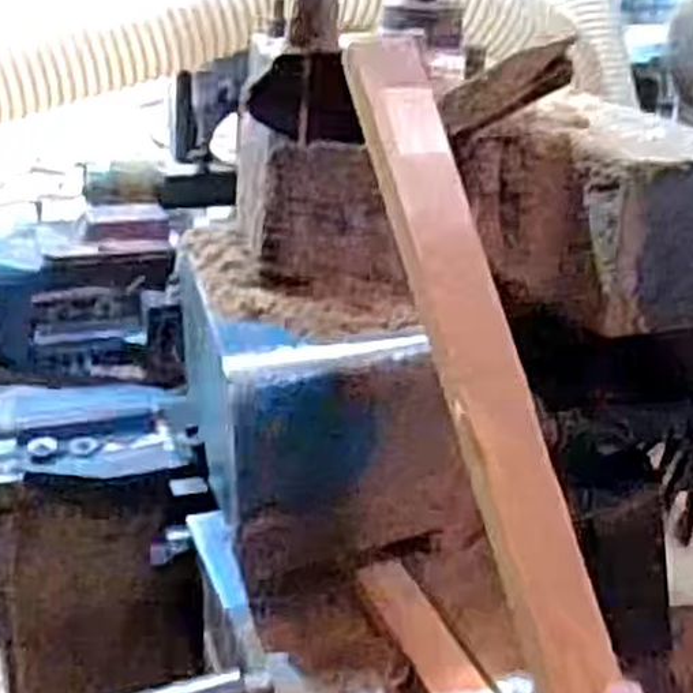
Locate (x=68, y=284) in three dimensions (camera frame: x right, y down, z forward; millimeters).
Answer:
(-302, -67, 1134)

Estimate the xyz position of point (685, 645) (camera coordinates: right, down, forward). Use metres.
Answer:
(0.371, 0.328, 1.151)

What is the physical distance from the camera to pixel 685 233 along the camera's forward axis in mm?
800

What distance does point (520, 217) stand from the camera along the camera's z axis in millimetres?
823

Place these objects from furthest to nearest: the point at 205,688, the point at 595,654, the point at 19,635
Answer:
1. the point at 19,635
2. the point at 205,688
3. the point at 595,654

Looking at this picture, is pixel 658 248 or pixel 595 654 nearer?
pixel 595 654

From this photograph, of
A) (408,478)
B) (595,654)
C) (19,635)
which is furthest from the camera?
(19,635)

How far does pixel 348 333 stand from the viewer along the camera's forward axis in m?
0.740

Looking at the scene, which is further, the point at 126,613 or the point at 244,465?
the point at 126,613

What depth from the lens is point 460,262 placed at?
1.852ft

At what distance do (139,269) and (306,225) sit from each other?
0.409 metres

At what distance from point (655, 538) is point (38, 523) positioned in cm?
59.4

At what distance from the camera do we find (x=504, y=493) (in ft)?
1.770

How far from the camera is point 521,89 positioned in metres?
0.711

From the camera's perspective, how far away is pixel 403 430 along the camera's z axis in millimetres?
745

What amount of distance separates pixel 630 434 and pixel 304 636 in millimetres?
370

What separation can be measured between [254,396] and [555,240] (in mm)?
283

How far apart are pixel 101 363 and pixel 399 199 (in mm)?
657

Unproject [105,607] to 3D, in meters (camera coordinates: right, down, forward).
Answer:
(-0.236, 0.255, 1.019)

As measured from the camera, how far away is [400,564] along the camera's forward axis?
81.1 centimetres

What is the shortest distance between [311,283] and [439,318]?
242 millimetres

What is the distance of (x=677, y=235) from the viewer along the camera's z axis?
797mm
